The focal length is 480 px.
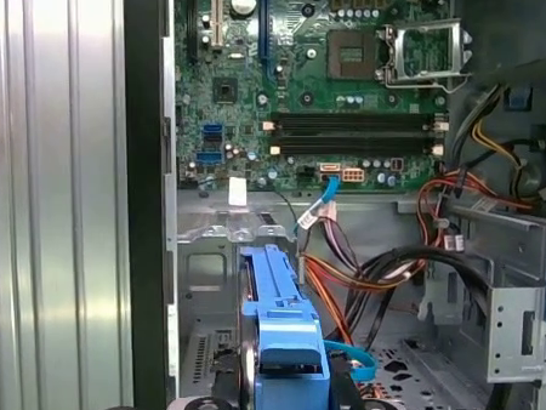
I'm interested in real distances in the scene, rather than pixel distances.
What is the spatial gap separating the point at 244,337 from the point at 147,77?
16.3cm

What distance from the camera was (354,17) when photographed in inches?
16.29

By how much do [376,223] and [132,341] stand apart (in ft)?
0.844

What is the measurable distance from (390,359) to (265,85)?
265 millimetres

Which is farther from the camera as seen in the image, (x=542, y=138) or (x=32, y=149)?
(x=542, y=138)

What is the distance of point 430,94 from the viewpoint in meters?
0.425

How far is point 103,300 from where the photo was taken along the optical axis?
1.432 feet

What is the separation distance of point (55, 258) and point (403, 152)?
0.328 metres

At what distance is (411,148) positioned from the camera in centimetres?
42.7

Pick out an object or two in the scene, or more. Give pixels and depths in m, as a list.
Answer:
- ribbed table [39,268]: 0.432 m

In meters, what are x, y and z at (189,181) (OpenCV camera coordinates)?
(-0.073, -0.021, 0.416)

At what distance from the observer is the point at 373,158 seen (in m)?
0.428

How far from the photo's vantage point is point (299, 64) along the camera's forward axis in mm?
415

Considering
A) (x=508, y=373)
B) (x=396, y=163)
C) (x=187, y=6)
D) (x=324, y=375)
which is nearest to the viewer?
(x=324, y=375)

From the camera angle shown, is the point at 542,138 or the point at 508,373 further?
the point at 542,138

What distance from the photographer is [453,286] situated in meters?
0.404

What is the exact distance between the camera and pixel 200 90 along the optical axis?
409mm

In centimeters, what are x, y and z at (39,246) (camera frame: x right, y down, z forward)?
(-21.5, 3.9, 42.9)
